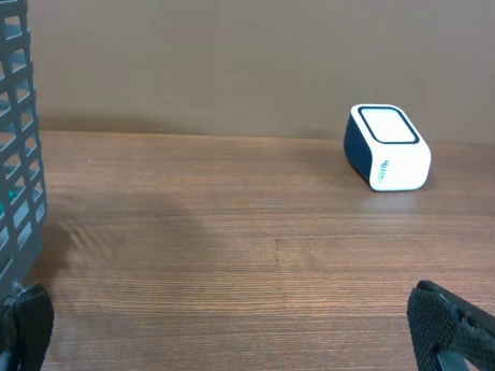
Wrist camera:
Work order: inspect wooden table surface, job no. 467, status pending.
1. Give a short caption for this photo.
White and dark blue device on a wooden table
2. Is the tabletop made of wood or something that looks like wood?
Yes, it has a brown wood-grain surface.
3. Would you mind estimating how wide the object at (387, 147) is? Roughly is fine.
roughly 12 centimeters
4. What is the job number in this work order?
Job no. 467
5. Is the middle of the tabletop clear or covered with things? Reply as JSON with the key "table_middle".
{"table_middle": "clear"}
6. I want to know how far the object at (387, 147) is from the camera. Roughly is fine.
Its depth is about 47 centimeters.
